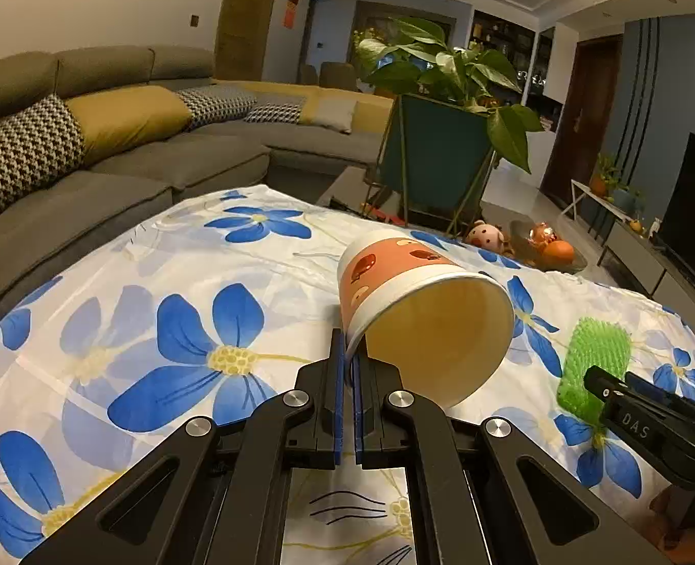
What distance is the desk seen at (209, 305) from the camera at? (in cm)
around 15.9cm

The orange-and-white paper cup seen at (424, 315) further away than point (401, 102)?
nope

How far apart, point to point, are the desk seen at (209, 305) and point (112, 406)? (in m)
around 0.078m

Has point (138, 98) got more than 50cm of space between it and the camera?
yep

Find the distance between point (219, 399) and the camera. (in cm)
around 11.6cm

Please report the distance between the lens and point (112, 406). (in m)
around 0.097m

